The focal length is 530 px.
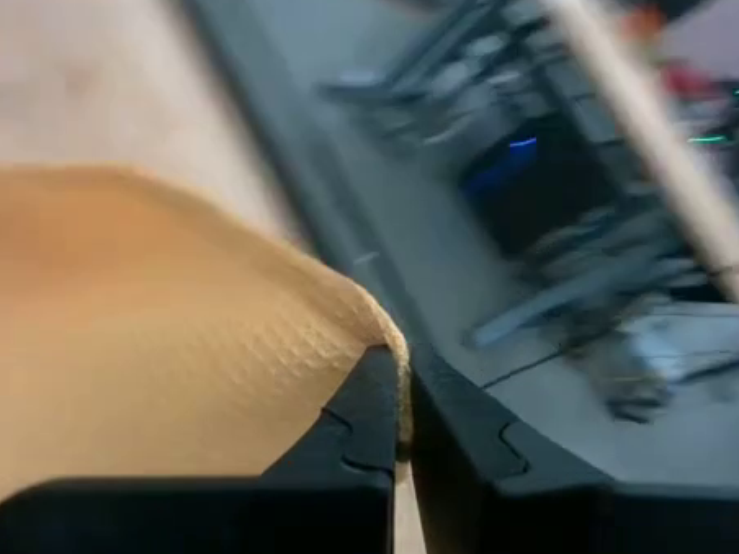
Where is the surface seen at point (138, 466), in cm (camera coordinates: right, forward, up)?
(-8.7, 19.7, -7.2)

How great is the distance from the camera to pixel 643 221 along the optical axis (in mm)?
2301

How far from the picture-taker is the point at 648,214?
2282 mm

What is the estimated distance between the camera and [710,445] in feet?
10.426

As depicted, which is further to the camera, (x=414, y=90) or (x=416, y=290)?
(x=414, y=90)

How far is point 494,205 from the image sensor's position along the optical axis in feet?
8.251

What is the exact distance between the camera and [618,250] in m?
2.431

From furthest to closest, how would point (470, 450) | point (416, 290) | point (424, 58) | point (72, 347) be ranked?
point (424, 58) > point (416, 290) > point (72, 347) > point (470, 450)

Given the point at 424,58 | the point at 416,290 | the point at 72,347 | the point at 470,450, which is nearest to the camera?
the point at 470,450

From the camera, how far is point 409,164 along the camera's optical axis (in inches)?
94.68

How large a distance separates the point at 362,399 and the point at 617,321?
3.083 meters

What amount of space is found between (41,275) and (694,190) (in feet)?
5.783

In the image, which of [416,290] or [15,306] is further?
[416,290]

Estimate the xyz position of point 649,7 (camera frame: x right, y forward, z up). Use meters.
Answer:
(1.357, 2.576, 1.308)

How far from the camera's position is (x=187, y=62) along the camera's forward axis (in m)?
0.473

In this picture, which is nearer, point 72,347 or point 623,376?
point 72,347

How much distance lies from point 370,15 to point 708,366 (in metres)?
2.641

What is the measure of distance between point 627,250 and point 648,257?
7.38 inches

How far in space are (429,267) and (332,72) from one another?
37.37 inches

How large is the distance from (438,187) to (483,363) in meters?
0.857

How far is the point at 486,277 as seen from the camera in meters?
2.412

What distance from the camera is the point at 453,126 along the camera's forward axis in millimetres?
2748

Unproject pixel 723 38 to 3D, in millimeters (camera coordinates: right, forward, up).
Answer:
(1765, 2661, 1192)
